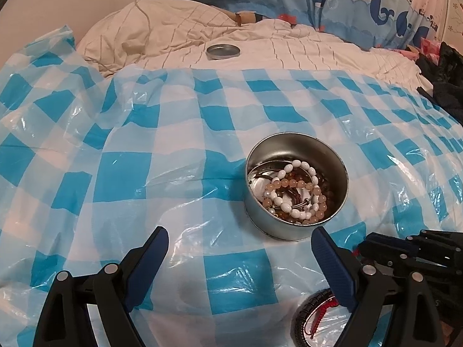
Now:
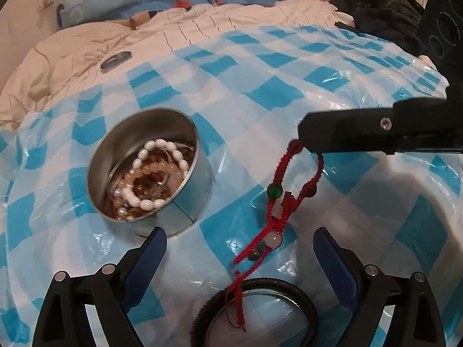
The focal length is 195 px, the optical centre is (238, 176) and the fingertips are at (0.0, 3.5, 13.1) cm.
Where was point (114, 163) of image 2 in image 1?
[253, 163]
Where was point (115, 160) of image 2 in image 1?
[255, 160]
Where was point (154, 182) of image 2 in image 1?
[286, 193]
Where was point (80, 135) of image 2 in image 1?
[205, 117]
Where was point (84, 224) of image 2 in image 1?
[210, 207]
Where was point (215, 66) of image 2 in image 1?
[334, 106]
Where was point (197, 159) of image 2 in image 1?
[346, 196]
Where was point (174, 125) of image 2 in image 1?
[318, 155]
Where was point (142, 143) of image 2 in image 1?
[283, 156]
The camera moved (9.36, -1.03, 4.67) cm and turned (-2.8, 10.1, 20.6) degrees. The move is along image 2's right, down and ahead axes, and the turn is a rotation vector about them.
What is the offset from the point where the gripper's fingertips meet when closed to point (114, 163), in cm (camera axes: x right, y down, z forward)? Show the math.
Match in image 1: (253, 163)
Lens distortion: too large to triangulate
Estimated depth ≈ 15.5 cm
Right of the camera ≈ -11.6 cm
Down from the camera ≈ -1.2 cm
From the fingertips = (right, down, depth) − fingertips = (-11.6, -1.2, 15.5) − (0.0, 3.5, 13.1) = (-11.6, -4.7, 2.4) cm
Between the fingers? no
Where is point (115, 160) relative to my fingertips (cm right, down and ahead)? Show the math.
Match in image 1: (255, 160)
Lens distortion: too large to triangulate
Estimated depth ≈ 15.6 cm
Right of the camera ≈ -11.5 cm
Down from the camera ≈ -1.5 cm
From the fingertips = (right, down, depth) − fingertips = (-11.5, -1.5, 15.6) − (0.0, 3.5, 13.1) = (-11.5, -5.0, 2.5) cm
Between the fingers? no
